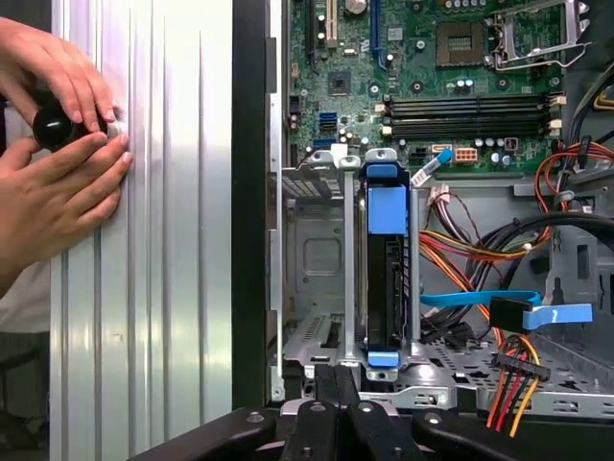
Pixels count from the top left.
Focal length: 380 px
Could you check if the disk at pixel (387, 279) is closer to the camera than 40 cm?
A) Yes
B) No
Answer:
A
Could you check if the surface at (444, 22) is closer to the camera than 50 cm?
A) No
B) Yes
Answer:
B
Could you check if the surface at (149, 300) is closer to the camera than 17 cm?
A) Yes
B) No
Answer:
B
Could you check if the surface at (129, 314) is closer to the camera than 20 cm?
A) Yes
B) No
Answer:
B
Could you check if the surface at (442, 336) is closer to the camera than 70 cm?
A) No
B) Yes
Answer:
B
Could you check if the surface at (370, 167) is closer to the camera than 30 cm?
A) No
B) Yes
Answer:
B
